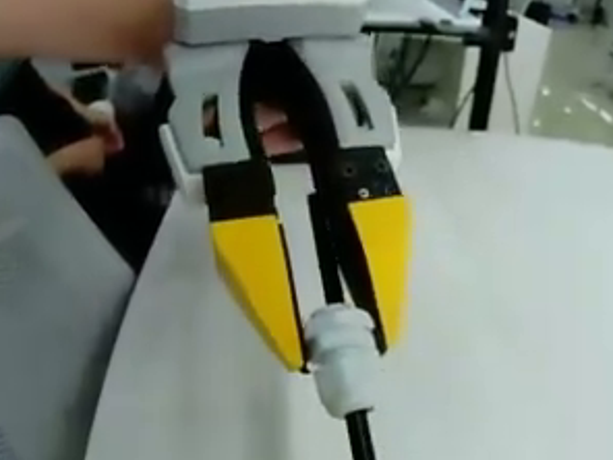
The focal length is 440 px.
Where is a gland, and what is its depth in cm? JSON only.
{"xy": [338, 349], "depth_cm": 12.0}
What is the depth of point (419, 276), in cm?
33.0
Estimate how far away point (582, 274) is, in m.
0.343
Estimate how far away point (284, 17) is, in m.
0.146
